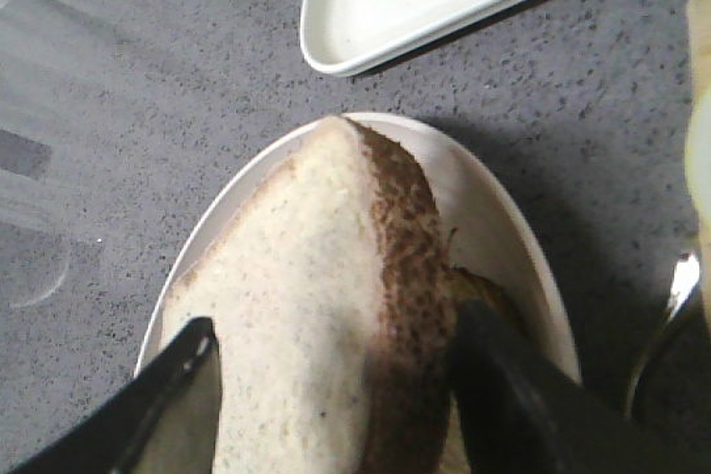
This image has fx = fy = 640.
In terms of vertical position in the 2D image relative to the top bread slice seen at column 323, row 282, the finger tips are further down.
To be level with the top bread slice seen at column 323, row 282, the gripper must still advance 2.5 centimeters.
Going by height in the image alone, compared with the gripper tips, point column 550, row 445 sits lower.
